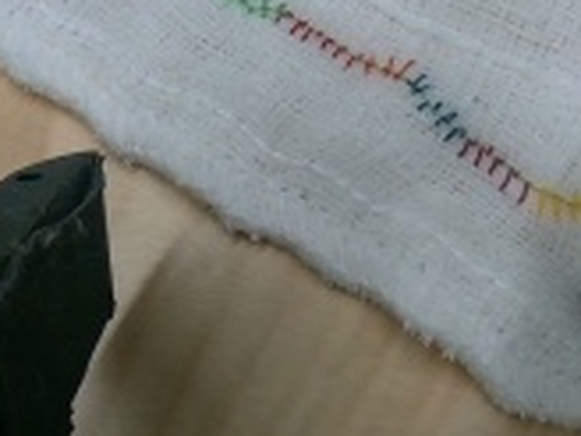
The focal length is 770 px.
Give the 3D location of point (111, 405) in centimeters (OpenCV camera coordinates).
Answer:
(-2.4, 2.5, 10.3)

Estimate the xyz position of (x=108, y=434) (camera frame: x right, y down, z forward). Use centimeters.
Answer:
(-2.4, 2.9, 10.1)

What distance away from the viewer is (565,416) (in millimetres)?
99

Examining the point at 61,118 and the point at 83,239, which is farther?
the point at 61,118

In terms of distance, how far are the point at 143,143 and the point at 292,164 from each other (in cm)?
2.3

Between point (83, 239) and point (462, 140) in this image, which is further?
point (462, 140)

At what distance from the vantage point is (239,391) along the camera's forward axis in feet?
0.336

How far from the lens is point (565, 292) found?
4.13 inches

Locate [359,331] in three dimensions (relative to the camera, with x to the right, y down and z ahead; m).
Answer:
(0.009, 0.015, 0.105)

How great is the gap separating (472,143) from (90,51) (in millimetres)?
62

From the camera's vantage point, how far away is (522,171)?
0.366ft

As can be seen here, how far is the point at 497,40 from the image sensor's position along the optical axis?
0.120 m

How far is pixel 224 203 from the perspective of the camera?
112 millimetres

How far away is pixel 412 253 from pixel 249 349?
1.04 inches

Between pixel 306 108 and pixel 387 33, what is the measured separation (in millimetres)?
18

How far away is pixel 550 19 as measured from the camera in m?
0.121

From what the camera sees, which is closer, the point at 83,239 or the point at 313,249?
the point at 83,239

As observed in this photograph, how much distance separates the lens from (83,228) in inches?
3.38

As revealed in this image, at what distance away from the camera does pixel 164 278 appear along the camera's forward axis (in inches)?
4.28

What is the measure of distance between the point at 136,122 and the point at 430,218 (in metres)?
0.047

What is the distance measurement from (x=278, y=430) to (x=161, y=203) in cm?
3.7
